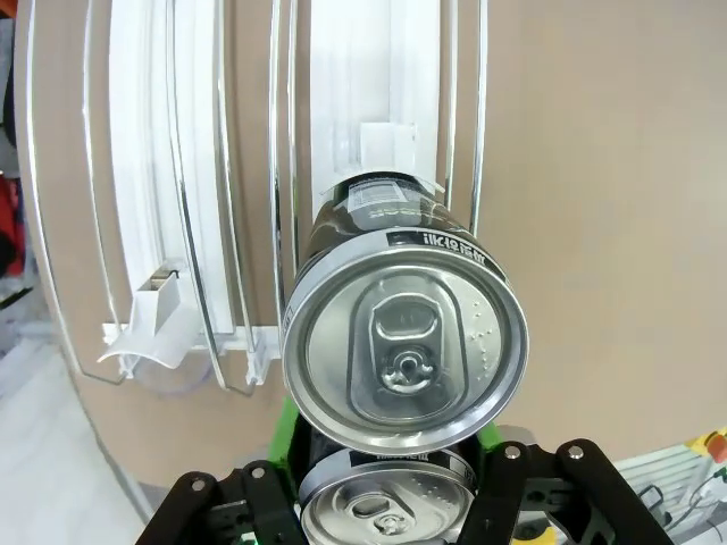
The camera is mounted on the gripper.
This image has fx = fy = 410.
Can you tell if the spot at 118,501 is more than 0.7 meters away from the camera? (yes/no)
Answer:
yes
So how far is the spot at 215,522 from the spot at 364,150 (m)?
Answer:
around 0.172 meters
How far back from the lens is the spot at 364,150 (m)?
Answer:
around 0.199 meters
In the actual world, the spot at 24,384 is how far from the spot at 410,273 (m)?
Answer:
around 1.543 meters
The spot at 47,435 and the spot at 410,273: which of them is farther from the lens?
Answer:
the spot at 47,435
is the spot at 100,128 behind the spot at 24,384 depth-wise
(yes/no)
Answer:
no
